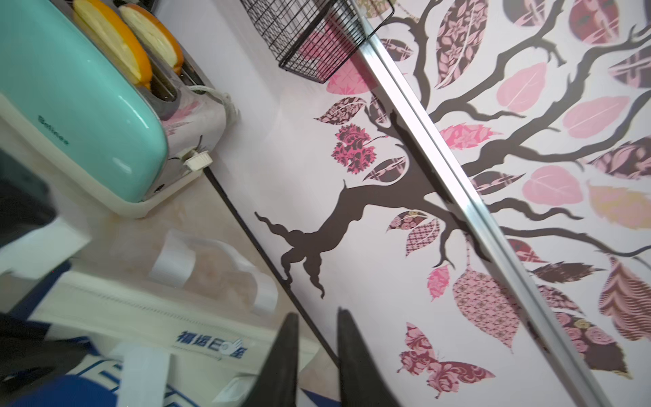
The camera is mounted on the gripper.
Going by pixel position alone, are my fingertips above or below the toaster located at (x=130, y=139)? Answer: below
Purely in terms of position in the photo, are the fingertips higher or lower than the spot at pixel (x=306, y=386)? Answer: higher
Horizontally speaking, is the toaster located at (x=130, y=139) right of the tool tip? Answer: no
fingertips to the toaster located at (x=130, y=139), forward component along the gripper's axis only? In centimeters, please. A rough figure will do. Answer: about 22 centimeters
